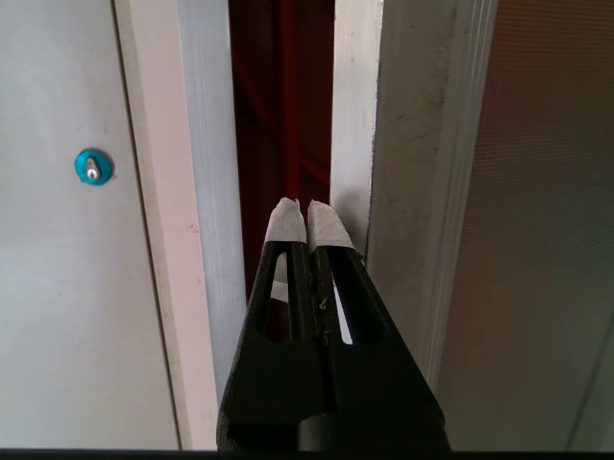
Q: I'd like to know the distance between the point at (110, 228) and the point at (217, 24). In mm, please. Digits only.
A: 390
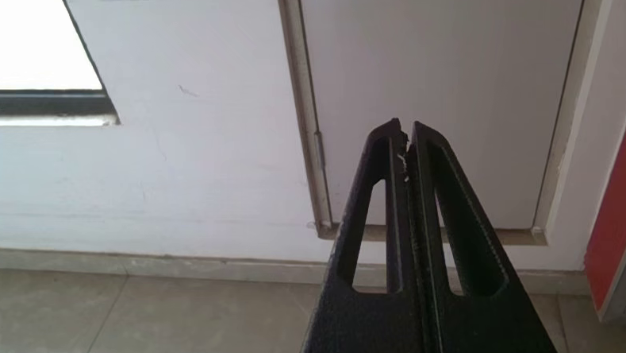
Q: I'd like to know the distance between the point at (553, 257) and the point at (481, 47). In mm, please. Digits only.
A: 611
